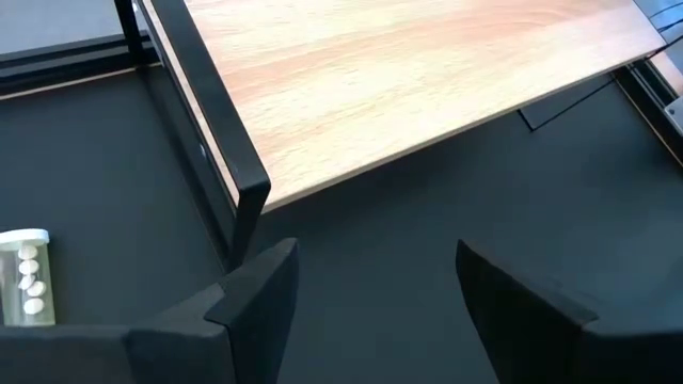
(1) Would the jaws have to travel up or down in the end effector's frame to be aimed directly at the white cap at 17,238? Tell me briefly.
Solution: You'd move down.
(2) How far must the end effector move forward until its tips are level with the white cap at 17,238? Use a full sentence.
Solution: The fingertips would come level with the white cap at 17,238 after a forward move of 3.7 inches.
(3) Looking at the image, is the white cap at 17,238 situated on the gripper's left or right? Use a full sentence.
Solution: Aligning the TCP with the white cap at 17,238 requires a shift to the left.
